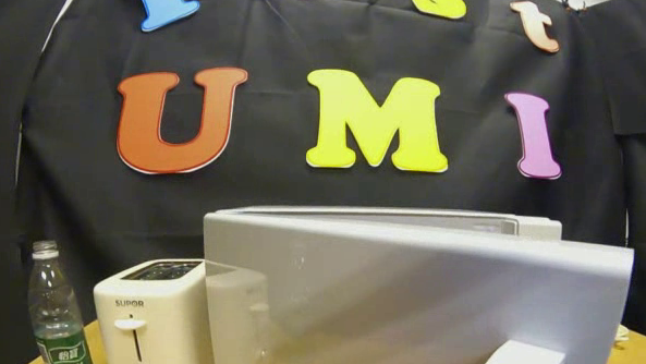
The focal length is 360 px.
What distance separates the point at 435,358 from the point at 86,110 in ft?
2.851

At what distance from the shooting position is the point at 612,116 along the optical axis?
0.912 meters

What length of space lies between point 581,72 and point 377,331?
4.289 ft

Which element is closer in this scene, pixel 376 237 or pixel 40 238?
pixel 376 237

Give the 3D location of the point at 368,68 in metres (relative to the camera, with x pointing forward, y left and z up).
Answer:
(0.850, -0.111, 0.337)

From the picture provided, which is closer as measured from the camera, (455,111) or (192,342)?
(192,342)

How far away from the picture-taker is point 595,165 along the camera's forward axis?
0.876m

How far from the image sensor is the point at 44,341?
23.5 cm

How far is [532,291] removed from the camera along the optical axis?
0.098 m

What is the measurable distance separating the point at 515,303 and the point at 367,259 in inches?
2.78

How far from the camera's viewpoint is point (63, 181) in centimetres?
62.6

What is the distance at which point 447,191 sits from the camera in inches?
31.99

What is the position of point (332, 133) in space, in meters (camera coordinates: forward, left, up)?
(0.799, -0.022, 0.128)

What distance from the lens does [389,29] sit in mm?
878

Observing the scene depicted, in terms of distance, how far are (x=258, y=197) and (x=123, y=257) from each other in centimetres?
33.2

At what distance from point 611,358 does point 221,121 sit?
3.069 ft

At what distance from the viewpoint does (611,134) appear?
906mm

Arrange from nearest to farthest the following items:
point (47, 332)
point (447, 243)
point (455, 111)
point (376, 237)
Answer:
point (447, 243) < point (376, 237) < point (47, 332) < point (455, 111)

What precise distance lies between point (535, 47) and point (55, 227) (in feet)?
4.798

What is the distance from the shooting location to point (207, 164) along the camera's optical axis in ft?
2.405

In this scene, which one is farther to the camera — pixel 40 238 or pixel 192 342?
pixel 40 238

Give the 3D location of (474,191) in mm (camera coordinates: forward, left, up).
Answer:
(816, -375, -11)

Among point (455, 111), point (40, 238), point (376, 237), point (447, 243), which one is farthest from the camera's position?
point (455, 111)
